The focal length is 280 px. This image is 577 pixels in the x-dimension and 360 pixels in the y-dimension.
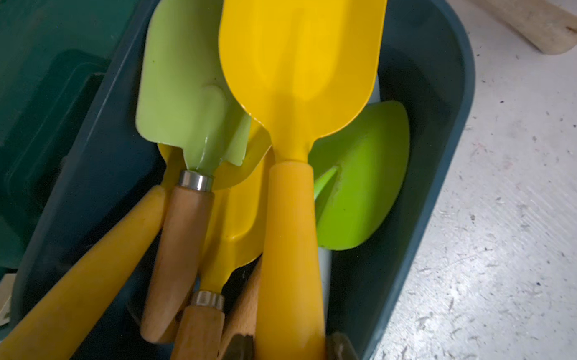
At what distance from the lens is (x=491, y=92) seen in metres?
0.205

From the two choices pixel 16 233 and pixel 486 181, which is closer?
pixel 16 233

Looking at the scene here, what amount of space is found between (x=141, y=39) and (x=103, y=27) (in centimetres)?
2.9

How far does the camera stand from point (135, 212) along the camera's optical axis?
149 mm

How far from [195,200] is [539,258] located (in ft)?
0.769

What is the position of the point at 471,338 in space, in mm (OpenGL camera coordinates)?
(127, -103, -190)

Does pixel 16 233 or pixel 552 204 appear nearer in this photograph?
pixel 16 233

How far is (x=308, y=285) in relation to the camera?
83mm

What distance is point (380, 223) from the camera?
5.96 inches

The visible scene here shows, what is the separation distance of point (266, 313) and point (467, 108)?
0.416 feet

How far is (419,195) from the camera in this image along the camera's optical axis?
137 mm

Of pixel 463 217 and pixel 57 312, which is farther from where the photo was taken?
pixel 463 217

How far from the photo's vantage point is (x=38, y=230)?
12.8 centimetres

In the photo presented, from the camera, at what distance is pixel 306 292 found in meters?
0.082

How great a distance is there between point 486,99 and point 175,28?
0.688 ft

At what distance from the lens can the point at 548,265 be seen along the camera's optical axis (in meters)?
0.194

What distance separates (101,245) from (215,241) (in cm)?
5.9

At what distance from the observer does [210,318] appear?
0.457 ft

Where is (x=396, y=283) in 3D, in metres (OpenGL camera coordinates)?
(0.050, -0.045, -0.127)

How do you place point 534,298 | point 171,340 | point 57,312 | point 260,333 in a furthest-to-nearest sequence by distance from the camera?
1. point 534,298
2. point 171,340
3. point 57,312
4. point 260,333

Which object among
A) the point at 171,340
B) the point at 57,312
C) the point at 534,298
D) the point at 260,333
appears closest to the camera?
the point at 260,333

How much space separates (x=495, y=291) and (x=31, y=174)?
310 millimetres

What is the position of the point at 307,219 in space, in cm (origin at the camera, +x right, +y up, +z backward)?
(0.6, -1.3, -9.6)
